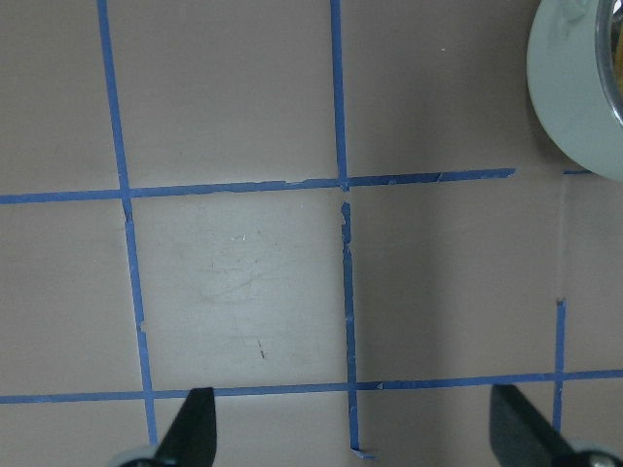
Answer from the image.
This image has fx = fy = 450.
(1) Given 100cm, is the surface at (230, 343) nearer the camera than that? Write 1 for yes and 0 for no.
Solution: 1
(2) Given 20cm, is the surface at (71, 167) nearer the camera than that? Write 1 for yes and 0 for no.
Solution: 0
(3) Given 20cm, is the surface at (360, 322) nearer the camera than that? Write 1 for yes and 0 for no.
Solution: 0
